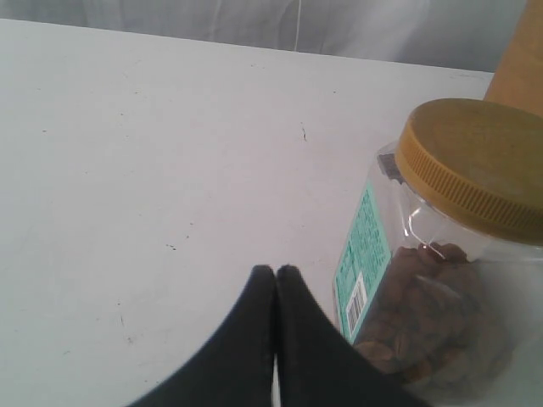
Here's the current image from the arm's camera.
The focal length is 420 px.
<question>After a horizontal flip of this photo, the jar seen at <438, 281> would be on which side of the gripper: left or right?</question>
<answer>left</answer>
<question>If the gripper must move away from the lid seen at <470, 154>, should it shift right or left in this view?</question>
<answer>left</answer>
<question>Which side of the gripper, from the camera's view, would a correct description put the jar seen at <438, 281> on, right or left?</question>
<answer>right</answer>
<question>Sweeping upward from the bottom border of the picture, would the jar seen at <438, 281> be reached before the lid seen at <470, 154>?</question>
<answer>yes</answer>
